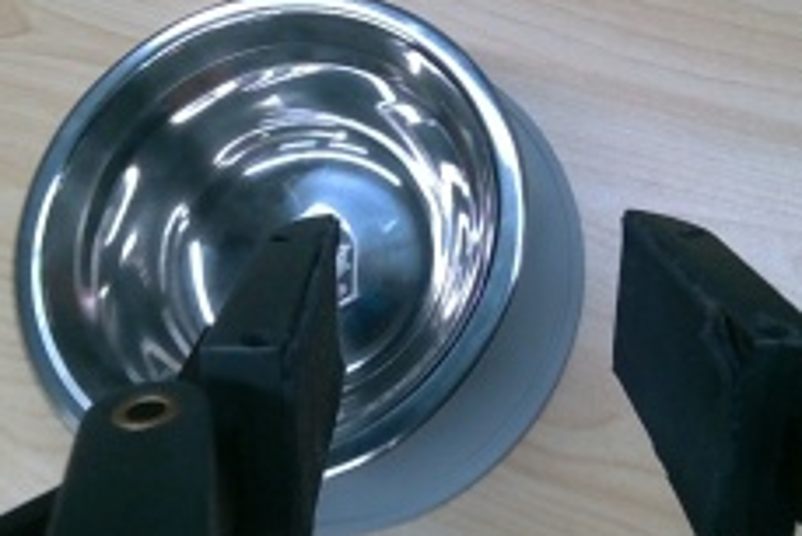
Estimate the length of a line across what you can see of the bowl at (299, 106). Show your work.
True size ~ 15.7 cm
Edge pixels: (42, 159), (577, 314)
Apparent size = sqrt((577 - 42)**2 + (314 - 159)**2) = 557 px
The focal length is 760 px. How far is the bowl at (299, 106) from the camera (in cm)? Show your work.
Depth = focal length * true size / apparent size = 760 * 15.7 / 557 = 21.4 cm
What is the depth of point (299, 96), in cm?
23.1
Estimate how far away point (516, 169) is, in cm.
18.8
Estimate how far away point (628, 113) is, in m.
0.243
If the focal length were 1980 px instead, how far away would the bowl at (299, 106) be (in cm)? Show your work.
Depth = focal length * true size / apparent size = 1980 * 15.7 / 557 = 55.8 cm
